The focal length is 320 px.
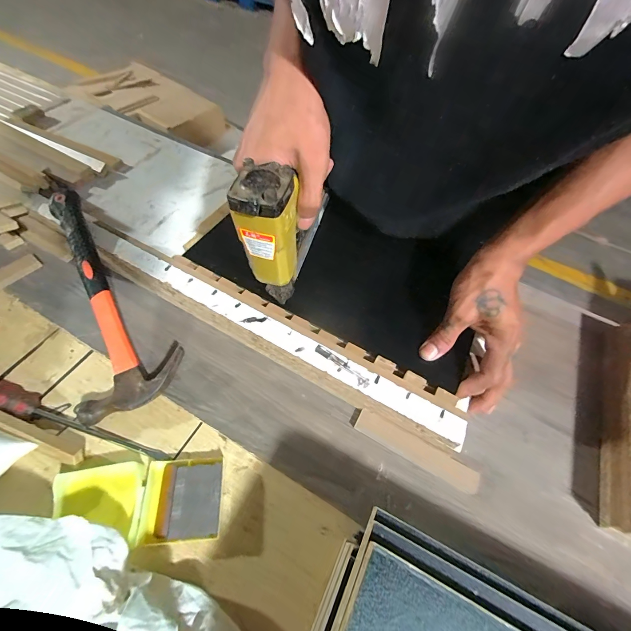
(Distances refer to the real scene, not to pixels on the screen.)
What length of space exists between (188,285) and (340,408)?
209mm

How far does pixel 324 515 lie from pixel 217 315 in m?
0.216

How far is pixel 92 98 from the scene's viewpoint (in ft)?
5.462

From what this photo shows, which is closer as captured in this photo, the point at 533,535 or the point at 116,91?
the point at 533,535

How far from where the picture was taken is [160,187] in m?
0.470

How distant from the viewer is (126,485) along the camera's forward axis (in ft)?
0.930

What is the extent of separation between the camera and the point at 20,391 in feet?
1.023

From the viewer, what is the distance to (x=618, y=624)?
24.9cm

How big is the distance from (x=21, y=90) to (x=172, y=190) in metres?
0.631

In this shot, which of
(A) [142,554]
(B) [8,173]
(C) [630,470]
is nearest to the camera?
(A) [142,554]

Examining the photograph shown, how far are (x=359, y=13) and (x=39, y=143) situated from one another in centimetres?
73.0

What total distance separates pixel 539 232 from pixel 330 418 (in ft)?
0.858

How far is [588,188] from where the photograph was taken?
0.261 meters

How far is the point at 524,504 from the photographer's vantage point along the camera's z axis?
0.291m

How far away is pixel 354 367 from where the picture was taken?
0.307 meters

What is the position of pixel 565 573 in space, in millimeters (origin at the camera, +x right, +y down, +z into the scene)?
(208, 215, 263)

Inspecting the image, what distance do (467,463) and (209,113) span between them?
2.024 meters

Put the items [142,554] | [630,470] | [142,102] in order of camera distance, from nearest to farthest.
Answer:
[142,554] → [630,470] → [142,102]

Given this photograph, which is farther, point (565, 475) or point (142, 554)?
point (565, 475)

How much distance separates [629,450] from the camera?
295 millimetres

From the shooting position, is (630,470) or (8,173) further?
(8,173)

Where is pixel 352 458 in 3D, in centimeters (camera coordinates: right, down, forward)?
(3.6, 13.8, 30.5)

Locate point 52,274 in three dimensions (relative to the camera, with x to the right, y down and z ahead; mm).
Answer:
(-322, -50, 387)
